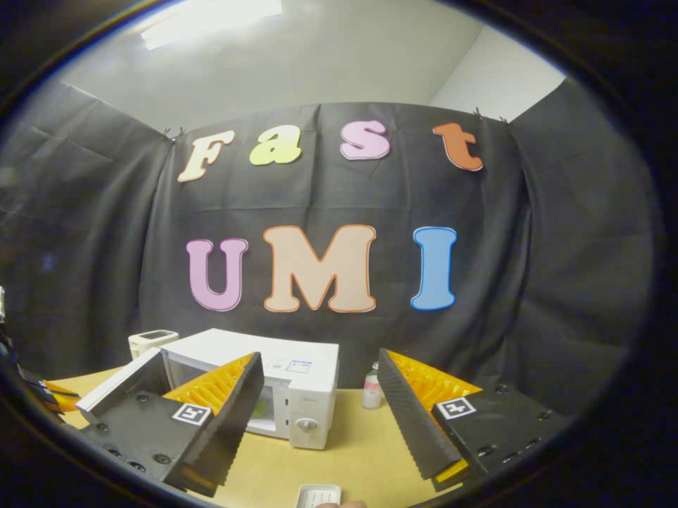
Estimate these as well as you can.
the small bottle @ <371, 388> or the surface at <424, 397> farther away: The small bottle @ <371, 388>.
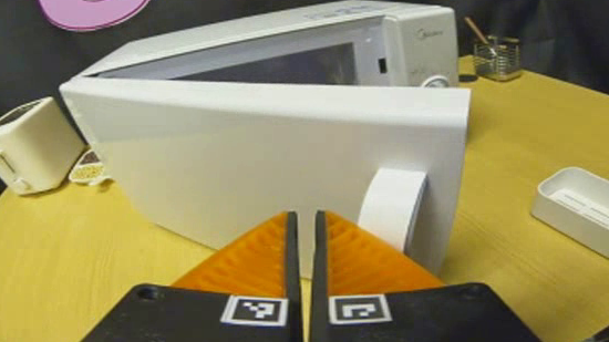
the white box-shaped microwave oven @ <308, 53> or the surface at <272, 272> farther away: The white box-shaped microwave oven @ <308, 53>.
